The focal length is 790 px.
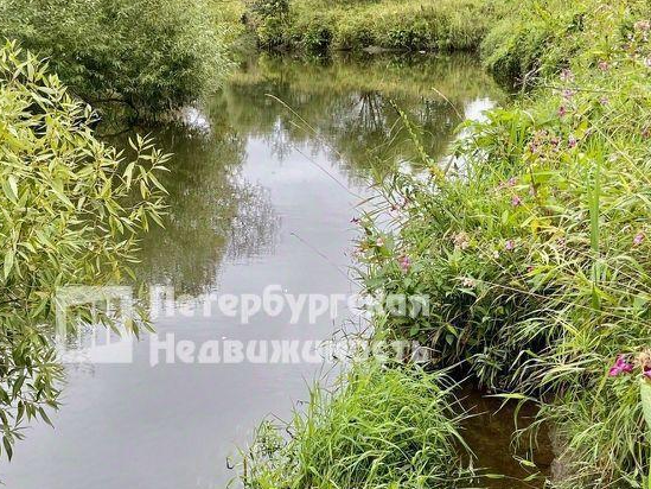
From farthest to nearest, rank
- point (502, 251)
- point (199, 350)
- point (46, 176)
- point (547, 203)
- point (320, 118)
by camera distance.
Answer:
point (320, 118)
point (199, 350)
point (502, 251)
point (547, 203)
point (46, 176)

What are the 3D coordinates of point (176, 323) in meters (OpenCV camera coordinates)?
(-1.45, 0.76, 7.49)

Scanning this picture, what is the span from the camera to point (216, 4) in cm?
1989

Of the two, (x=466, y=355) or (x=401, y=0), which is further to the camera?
(x=401, y=0)

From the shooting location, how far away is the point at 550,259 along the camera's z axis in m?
4.70

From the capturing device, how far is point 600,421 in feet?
13.3

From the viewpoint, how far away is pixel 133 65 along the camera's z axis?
14.9 metres

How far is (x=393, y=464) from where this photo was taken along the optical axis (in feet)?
15.2

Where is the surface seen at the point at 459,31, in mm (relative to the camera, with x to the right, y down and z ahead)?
(4755, -7662, 30593)

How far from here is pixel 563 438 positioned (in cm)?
474

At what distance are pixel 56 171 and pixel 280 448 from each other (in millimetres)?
2214

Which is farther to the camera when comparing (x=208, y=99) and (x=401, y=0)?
(x=401, y=0)

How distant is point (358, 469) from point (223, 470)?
3.40 ft

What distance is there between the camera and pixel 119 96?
15.3m

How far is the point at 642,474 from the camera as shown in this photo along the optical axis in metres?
3.69

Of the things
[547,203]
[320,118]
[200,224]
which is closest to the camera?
[547,203]

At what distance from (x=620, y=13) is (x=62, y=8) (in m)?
9.07

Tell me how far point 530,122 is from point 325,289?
2595mm

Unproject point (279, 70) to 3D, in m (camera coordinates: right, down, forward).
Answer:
(-1.71, -5.98, 28.37)

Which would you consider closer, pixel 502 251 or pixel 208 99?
pixel 502 251

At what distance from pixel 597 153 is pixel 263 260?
5.07 meters

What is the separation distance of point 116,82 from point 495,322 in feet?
36.5

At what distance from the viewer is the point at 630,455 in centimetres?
387
